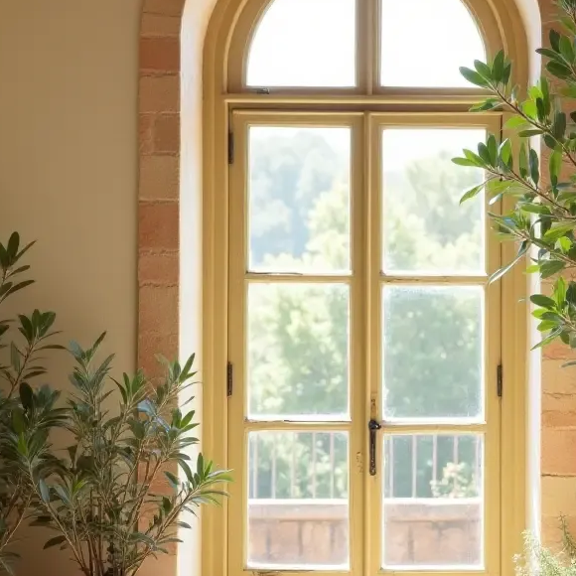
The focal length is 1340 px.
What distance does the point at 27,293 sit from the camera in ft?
16.1

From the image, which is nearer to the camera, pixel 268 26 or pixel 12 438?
pixel 12 438

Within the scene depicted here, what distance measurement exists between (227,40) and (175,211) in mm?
850

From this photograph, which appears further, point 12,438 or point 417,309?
point 417,309

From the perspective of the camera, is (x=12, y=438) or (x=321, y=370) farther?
(x=321, y=370)

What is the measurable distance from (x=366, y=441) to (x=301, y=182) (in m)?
1.04

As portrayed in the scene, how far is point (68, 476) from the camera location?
14.6 ft

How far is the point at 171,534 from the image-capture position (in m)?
4.82

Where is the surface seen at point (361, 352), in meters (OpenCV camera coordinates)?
(0.29, 0.25, 5.20)

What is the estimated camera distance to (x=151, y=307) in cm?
484

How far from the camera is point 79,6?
4.95 meters

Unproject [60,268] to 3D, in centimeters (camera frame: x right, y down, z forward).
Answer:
(-82, -7, 490)

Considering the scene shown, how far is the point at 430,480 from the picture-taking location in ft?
17.0

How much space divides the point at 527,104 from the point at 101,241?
1.64 metres

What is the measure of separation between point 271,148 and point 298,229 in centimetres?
34

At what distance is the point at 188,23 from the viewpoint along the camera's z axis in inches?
197

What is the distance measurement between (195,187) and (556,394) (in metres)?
1.57

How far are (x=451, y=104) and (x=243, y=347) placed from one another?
124 centimetres

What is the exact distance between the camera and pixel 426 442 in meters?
5.18

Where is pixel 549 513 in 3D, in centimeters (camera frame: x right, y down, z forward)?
(93, 80, 472)

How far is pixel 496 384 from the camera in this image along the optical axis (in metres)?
5.15
